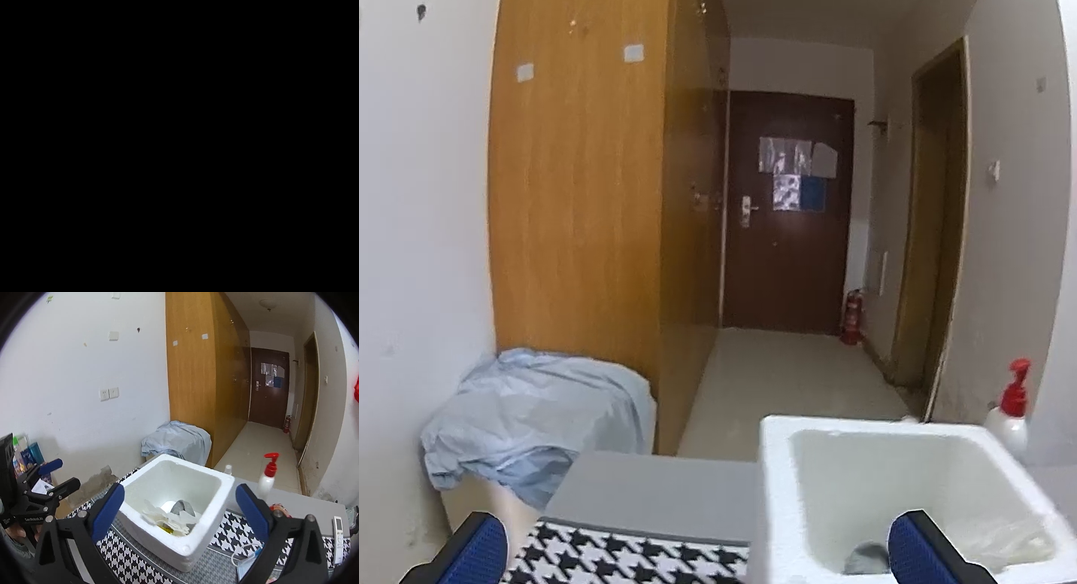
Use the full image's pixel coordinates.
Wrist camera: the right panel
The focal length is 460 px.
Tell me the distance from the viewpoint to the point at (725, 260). Somewhere near 3.90m.
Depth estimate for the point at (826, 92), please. About 3.59m.
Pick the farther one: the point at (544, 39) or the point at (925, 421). The point at (925, 421), it's more distant.
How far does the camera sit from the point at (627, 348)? The point at (627, 348) sits about 1.45m away.
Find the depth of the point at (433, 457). About 0.97m.
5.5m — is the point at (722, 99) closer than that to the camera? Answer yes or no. Yes
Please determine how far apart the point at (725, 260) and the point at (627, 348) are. Around 2.52m, point to point.
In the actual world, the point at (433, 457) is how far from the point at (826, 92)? Just about 3.74m.
